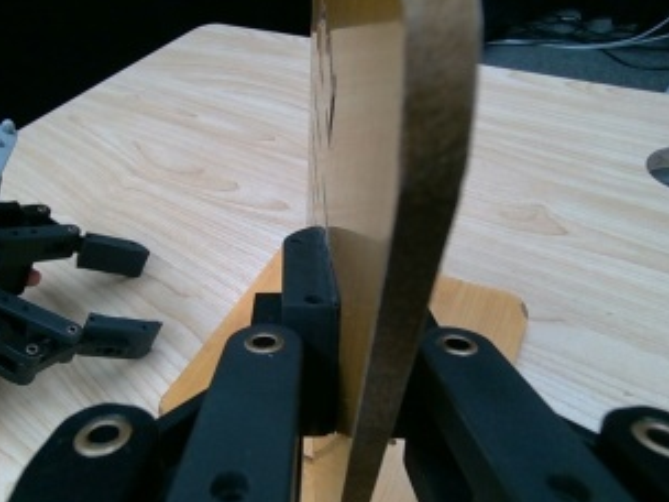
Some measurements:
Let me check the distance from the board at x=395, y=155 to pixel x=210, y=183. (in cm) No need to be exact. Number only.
34
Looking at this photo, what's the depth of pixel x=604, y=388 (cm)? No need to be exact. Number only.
22
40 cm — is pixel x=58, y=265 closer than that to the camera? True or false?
true
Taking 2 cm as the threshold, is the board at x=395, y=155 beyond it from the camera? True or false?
true
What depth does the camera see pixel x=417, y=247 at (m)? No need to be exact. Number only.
0.05
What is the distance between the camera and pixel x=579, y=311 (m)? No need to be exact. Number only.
0.25
